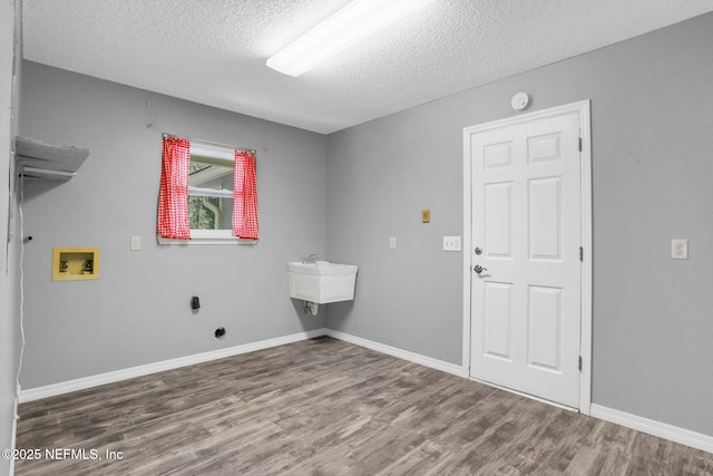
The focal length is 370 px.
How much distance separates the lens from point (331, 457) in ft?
6.70

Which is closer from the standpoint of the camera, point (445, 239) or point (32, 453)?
point (32, 453)

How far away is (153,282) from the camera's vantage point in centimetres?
329

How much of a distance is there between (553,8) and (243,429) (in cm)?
312

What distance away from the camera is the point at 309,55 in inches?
101

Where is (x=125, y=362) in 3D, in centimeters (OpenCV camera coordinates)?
(-196, 106, 312)

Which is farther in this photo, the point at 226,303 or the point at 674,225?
the point at 226,303

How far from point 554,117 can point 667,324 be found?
157cm

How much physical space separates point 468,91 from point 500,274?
63.5 inches

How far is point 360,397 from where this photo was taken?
281 centimetres

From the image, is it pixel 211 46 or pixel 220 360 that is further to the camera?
pixel 220 360

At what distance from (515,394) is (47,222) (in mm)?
3815

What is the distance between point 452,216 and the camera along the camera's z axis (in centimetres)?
336

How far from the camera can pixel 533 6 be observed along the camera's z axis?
210 centimetres

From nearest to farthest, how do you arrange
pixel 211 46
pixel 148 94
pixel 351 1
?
pixel 351 1 → pixel 211 46 → pixel 148 94

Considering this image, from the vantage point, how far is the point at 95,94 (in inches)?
118

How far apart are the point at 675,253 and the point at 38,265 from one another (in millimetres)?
4335

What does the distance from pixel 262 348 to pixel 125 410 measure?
1.55 m

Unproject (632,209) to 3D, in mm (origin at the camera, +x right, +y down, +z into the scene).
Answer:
(1792, -188, 2400)

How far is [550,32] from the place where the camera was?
7.73 feet

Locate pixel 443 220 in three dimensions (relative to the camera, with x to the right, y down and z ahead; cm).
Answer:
(81, -17, 343)

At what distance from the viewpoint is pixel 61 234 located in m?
2.84

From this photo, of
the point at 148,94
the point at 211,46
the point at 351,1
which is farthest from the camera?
the point at 148,94
